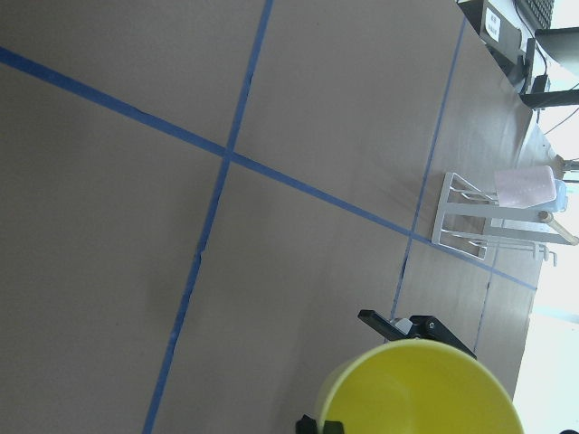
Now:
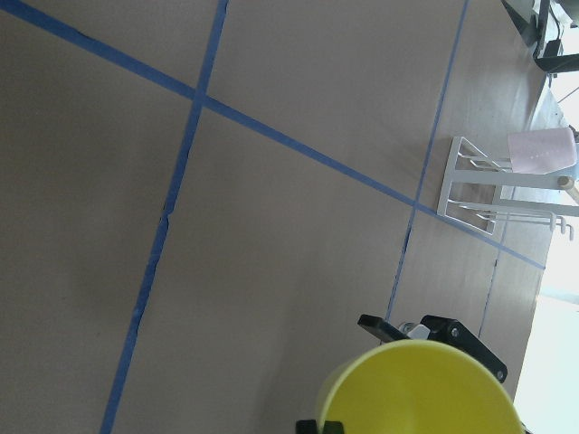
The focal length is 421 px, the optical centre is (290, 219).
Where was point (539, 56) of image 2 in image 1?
[527, 92]
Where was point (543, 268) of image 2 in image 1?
[535, 288]
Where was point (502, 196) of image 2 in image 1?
[493, 224]
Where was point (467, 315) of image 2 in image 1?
[461, 334]
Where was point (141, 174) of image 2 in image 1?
[181, 220]
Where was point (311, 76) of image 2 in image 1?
[319, 129]
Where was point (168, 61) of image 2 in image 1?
[204, 127]
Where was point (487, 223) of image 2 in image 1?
[478, 249]
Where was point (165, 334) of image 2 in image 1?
[196, 354]
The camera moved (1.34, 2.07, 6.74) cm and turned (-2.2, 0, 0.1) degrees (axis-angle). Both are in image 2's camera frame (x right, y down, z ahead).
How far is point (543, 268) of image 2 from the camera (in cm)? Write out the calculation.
In image 1: (535, 288)
Lens distortion: small
Corrected for the turn = (535, 288) rotated by (2.2, 0, -0.1) degrees = (534, 271)
Disparity in x = 534 - 543 = -9 px, too small to triangulate
Depth ≈ 118.1 cm
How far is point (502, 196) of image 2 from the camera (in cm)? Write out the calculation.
In image 1: (493, 224)
Lens distortion: small
Corrected for the turn = (493, 224) rotated by (2.2, 0, -0.1) degrees = (493, 207)
Disparity in y = 207 - 196 = 11 px
Pixels from centre = 207 - 219 = -12 px
Depth = (focal length × move down - pixels from centre × move ahead) / disparity = (421 × 2.07 - (-12) × 6.74) / 11 = (871.47 - (-80.88)) / 11 = 952.35 / 11 = 86.6 cm
